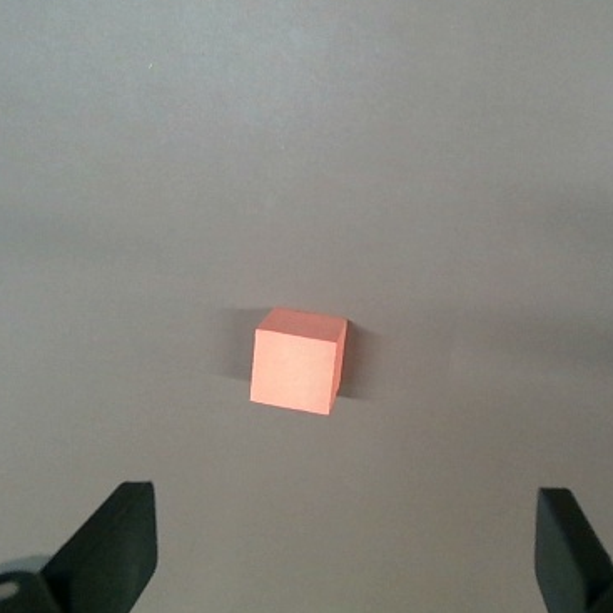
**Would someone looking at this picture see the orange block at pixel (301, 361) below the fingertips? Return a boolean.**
False

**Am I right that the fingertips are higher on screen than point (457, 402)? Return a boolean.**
False

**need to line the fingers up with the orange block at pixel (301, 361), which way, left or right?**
left

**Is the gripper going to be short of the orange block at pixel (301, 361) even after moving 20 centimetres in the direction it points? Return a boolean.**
True

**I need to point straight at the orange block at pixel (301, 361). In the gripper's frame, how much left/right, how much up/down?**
5.5 centimetres left, 3.0 centimetres down

